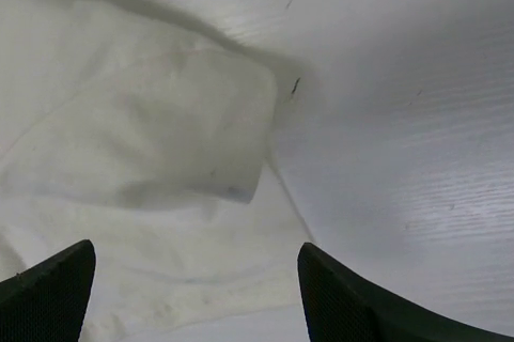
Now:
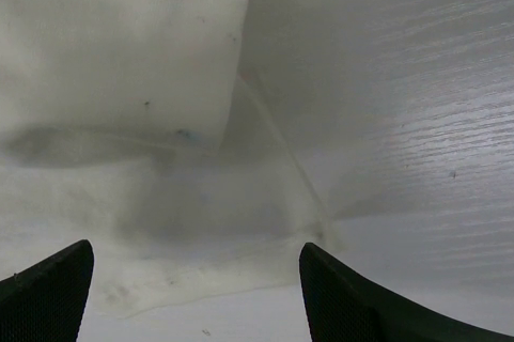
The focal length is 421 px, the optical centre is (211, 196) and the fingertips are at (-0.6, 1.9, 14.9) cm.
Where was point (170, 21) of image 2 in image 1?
[224, 126]
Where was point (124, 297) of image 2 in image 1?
[168, 314]
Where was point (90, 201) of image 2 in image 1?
[154, 236]
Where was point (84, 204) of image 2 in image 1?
[149, 238]
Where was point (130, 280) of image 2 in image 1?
[174, 300]
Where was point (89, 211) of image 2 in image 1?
[152, 243]
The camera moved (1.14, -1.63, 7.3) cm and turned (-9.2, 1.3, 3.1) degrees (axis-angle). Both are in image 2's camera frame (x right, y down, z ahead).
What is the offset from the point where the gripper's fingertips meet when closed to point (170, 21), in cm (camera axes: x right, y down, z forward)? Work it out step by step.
Match in image 1: (224, 126)
Lens distortion: small
Without the rotation = (224, 126) rotated by (9.2, -1.3, -3.1) degrees = (209, 54)
Shift in x = 209 − 170 = 39 px
Pixels from centre = 209 − 211 = -2 px
Depth = (focal length × move right − pixels from centre × move ahead) / shift = (421 × 1.14 − (-2) × 7.3) / 39 = (479.94 − (-14.6)) / 39 = 494.54 / 39 = 12.7 cm
Right of the camera = (x − centre x) × depth / focal length = (170 − 211) × 12.7 / 421 = -1.2 cm
Down from the camera = (y − centre y) × depth / focal length = (21 − 196) × 12.7 / 421 = -5.3 cm
From the fingertips = (right, down, depth) − fingertips = (-1.2, -5.3, 12.7) − (-0.6, 1.9, 14.9) = (-0.6, -7.2, -2.2) cm
Is that point where the fingertips would close? no
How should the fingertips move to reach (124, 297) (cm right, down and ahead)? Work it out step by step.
Match in image 1: (168, 314)
Lens distortion: small
Without the rotation = (168, 314) rotated by (9.2, -1.3, -3.1) degrees = (164, 246)
Shift in y = 246 − 297 = -51 px
Pixels from centre = 246 − 196 = 50 px
Depth = (focal length × move down − pixels from centre × move ahead) / shift = (421 × (-1.63) − 50 × 7.3) / (-51) = (-686.23 − 365) / (-51) = -1051.23 / (-51) = 20.6 cm
Right of the camera = (x − centre x) × depth / focal length = (124 − 211) × 20.6 / 421 = -4.3 cm
Down from the camera = (y − centre y) × depth / focal length = (297 − 196) × 20.6 / 421 = 4.9 cm
From the fingertips = (right, down, depth) − fingertips = (-4.3, 4.9, 20.6) − (-0.6, 1.9, 14.9) = (-3.7, 3.0, 5.7) cm
Is that point where the fingertips would close? no
